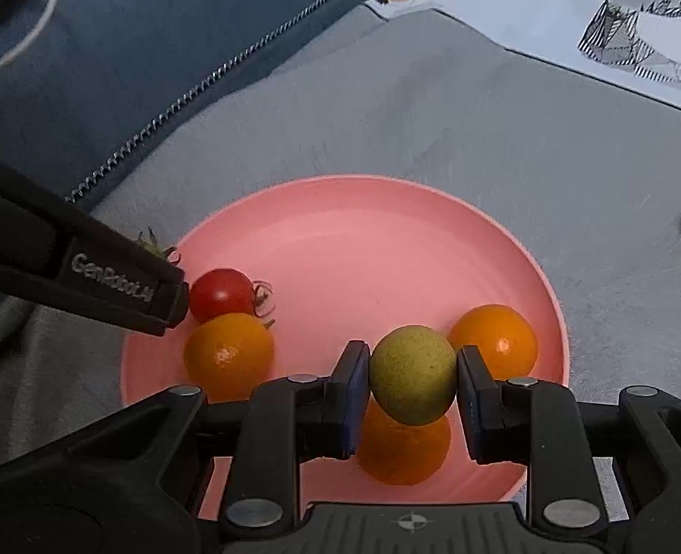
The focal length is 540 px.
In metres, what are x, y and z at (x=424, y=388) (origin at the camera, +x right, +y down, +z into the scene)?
(0.020, 0.027, 0.126)

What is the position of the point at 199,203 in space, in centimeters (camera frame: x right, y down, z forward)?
(-8.1, -4.0, 30.1)

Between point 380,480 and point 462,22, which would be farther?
point 462,22

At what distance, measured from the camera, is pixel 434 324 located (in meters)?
0.250

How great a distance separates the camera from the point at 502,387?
0.104m

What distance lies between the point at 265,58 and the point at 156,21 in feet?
0.389

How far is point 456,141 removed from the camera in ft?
1.121

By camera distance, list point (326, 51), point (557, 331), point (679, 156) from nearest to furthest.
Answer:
1. point (557, 331)
2. point (679, 156)
3. point (326, 51)

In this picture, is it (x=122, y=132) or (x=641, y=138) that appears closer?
(x=122, y=132)

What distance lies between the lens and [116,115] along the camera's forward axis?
295mm

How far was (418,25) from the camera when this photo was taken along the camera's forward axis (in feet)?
1.374

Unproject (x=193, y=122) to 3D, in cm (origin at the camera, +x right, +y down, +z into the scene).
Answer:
(-9.7, -9.8, 33.2)

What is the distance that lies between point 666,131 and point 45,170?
1.347 feet

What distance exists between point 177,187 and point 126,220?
1.46 inches

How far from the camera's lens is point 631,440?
77 millimetres

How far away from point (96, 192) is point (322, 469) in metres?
0.207

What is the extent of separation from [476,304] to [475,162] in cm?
11.7

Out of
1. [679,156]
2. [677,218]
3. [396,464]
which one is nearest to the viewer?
[396,464]

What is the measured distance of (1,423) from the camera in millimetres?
224

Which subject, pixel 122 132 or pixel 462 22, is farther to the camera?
pixel 462 22

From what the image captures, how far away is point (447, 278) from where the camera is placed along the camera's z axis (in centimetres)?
26.3

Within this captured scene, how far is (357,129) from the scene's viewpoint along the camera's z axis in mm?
347
